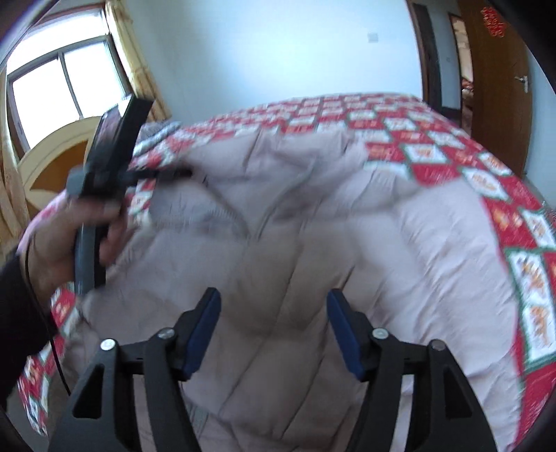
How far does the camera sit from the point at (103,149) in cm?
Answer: approximately 14.6 centimeters
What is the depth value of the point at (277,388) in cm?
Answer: approximately 11.4 centimeters
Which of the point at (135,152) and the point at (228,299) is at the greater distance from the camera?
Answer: the point at (135,152)
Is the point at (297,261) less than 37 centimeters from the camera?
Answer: yes
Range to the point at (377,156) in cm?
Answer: approximately 33.4 centimeters
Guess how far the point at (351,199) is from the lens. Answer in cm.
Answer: approximately 23.7 centimeters
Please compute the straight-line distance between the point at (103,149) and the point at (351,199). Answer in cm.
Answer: approximately 27.7 centimeters
